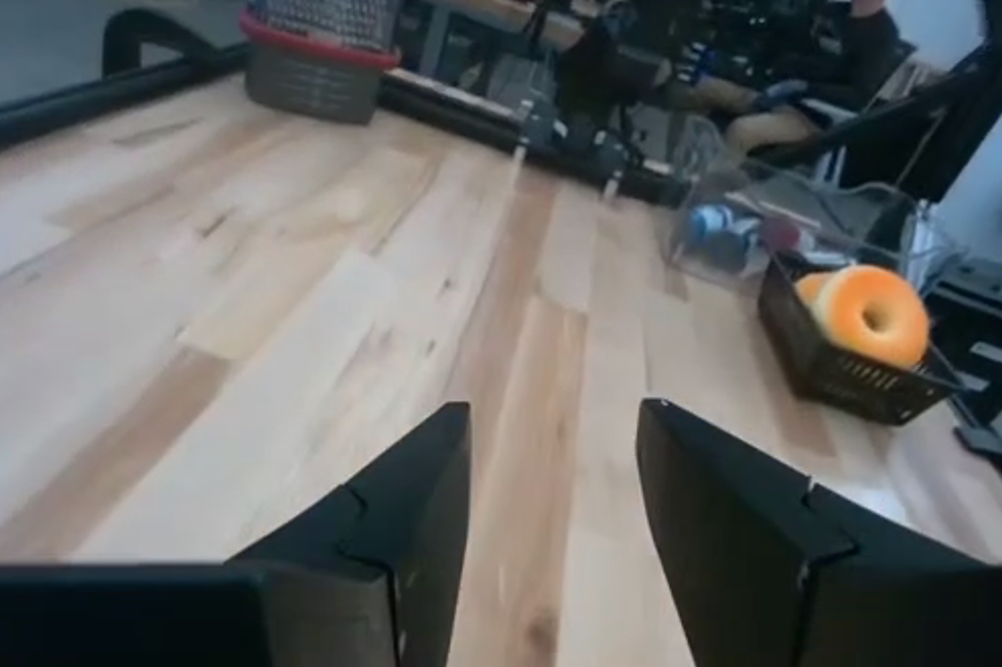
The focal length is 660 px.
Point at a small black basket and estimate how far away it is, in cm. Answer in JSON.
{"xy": [879, 392], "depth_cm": 46.0}
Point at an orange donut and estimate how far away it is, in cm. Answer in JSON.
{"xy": [871, 313], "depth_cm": 45.7}
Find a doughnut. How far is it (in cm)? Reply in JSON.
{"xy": [812, 282], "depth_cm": 50.5}
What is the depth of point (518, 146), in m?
0.728
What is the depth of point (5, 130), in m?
0.429
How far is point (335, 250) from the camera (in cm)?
44.8
